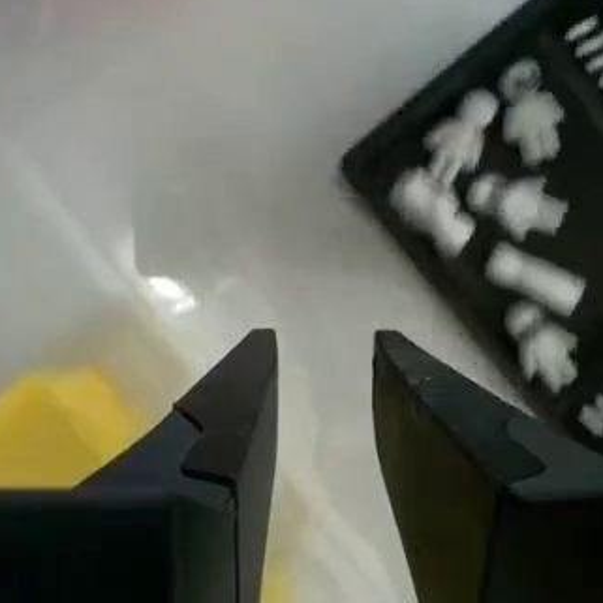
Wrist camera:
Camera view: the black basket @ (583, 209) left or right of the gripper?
Right.
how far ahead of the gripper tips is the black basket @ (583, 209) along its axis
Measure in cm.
Approximately 13.1 centimeters.
